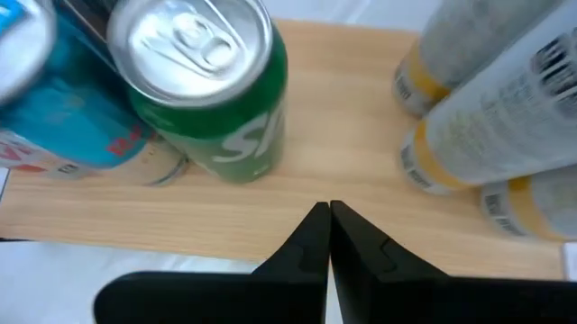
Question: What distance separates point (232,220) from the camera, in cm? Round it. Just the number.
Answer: 20

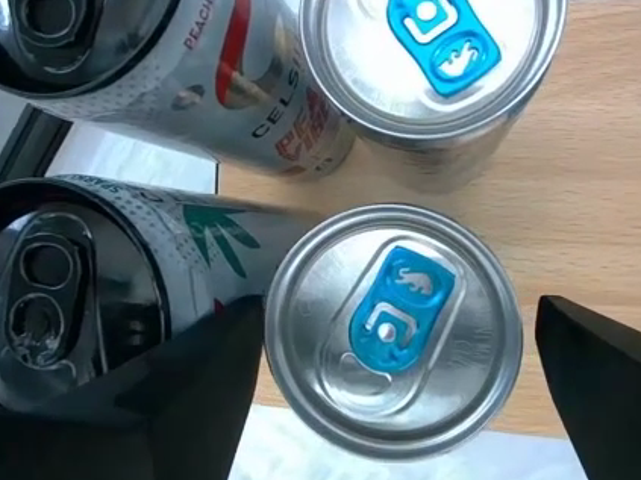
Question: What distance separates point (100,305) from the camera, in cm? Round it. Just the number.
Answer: 9

